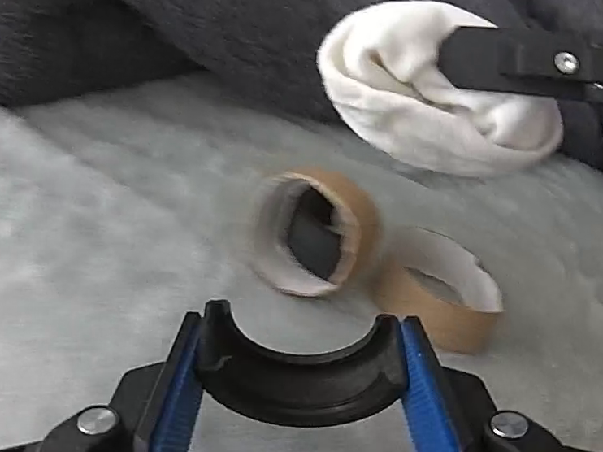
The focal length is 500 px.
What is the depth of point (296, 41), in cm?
24.5
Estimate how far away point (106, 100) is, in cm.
25.7
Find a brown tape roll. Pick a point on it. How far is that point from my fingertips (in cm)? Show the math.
Where the fingertips would meet: pixel (300, 331), depth: about 13.1 cm
Brown tape roll: pixel (284, 199), depth: about 20.5 cm
Forward = object depth - fingertip depth = 20.5 - 13.1 = 7.4 cm
Right of the fingertips: about -0.7 cm
Down from the fingertips: about -3.5 cm
Total distance = sqrt(forward^2 + right^2 + down^2) = sqrt(7.4^2 + (-0.7)^2 + (-3.5)^2) = 8.2 cm
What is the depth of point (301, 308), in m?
0.183
